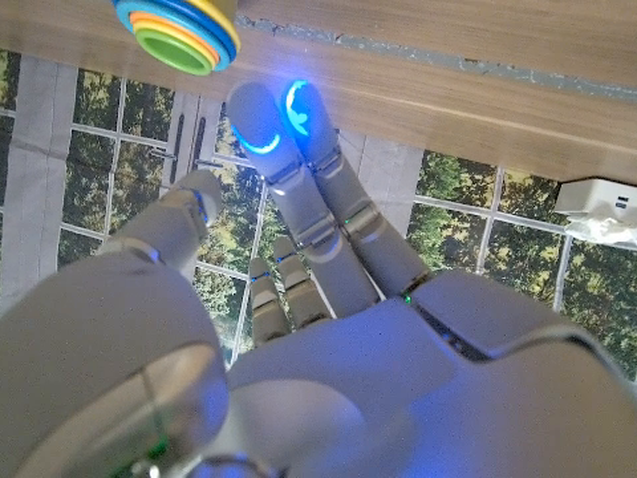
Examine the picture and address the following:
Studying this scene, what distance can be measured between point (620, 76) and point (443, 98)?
13.2 centimetres

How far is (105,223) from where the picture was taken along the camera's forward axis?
23.68 inches

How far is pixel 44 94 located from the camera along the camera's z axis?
2.013 ft

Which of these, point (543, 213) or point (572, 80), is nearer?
point (572, 80)

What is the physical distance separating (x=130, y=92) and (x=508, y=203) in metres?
0.713

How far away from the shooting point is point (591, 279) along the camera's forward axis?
474 millimetres

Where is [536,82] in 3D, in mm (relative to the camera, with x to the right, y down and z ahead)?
(177, -116, 250)

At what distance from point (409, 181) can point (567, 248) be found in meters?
0.260

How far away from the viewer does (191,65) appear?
220mm

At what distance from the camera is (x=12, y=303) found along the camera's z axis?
0.650 meters

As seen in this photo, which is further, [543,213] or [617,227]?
[543,213]

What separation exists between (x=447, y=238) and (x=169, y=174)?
523 mm

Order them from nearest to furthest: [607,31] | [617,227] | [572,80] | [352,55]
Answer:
[607,31] → [572,80] → [352,55] → [617,227]

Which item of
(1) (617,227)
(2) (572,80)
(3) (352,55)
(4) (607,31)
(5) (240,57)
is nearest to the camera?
(4) (607,31)

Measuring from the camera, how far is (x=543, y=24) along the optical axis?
0.628 feet

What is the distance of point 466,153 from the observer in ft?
1.519

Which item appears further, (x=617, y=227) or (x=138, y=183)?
(x=138, y=183)

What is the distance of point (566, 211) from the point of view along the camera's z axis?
45.4 cm

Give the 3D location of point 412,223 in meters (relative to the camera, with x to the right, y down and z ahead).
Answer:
(0.157, -0.023, 0.508)

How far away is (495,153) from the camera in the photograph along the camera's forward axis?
43.0 cm

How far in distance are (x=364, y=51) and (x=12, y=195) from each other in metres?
0.807

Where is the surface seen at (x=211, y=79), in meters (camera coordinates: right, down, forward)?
(-0.162, -0.222, 0.449)

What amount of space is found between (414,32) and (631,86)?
159 millimetres
